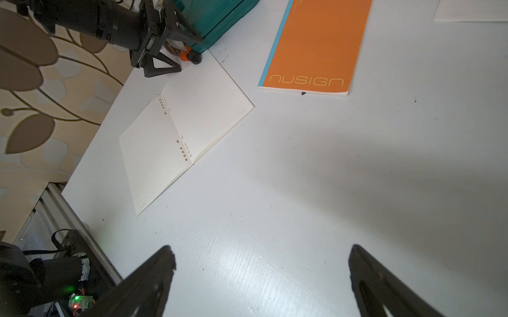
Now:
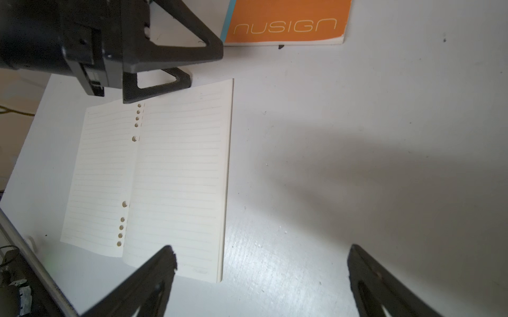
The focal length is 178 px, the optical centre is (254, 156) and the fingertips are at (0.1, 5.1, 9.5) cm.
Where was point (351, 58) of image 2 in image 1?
[352, 107]
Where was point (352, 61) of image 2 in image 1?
[353, 109]
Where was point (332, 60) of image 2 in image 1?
[339, 107]
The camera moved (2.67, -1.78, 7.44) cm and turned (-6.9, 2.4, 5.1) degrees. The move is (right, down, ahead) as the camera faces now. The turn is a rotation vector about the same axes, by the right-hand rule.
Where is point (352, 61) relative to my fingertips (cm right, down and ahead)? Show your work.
Match in image 1: (353, 109)
Lens distortion: small, but non-square pixels can throw off triangulation
Depth by eye ≈ 17.6 cm
Right of the camera ≈ 9.6 cm
Down from the camera ≈ -8.8 cm
From the fingertips = (right, down, depth) − fingertips = (9.6, -8.8, 17.6) − (0.1, 5.1, 9.5) = (9.5, -13.9, 8.1) cm
If I closed now, would that point be between the fingertips? no
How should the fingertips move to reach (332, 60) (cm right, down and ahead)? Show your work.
Match in image 1: (339, 107)
Lens distortion: small, but non-square pixels can throw off triangulation
Depth by eye ≈ 18.2 cm
Right of the camera ≈ 7.9 cm
Down from the camera ≈ -9.2 cm
From the fingertips = (right, down, depth) − fingertips = (7.9, -9.2, 18.2) − (0.1, 5.1, 9.5) = (7.8, -14.3, 8.7) cm
If I closed now, would that point be between the fingertips? no
